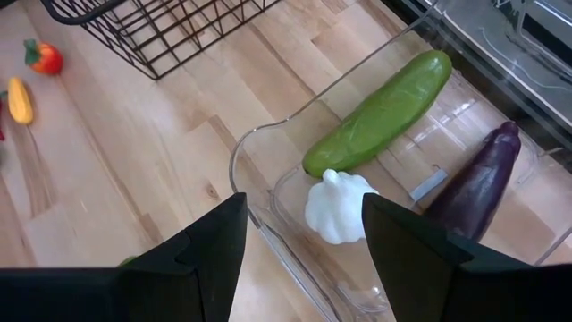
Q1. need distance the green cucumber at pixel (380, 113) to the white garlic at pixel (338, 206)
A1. 8.8 cm

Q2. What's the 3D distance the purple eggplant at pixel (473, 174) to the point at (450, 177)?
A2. 3.3 cm

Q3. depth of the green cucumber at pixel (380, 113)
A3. 24.2 cm

